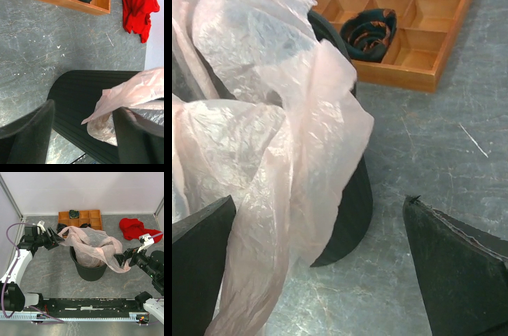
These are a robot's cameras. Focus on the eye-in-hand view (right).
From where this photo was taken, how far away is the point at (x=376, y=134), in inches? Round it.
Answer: 20 inches
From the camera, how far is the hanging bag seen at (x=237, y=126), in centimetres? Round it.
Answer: 16 centimetres
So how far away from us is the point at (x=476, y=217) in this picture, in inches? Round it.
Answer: 16 inches
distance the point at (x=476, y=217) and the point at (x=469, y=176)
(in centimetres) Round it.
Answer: 6 centimetres
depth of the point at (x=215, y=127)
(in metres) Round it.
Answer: 0.16 metres
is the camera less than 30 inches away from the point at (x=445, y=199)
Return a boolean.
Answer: True
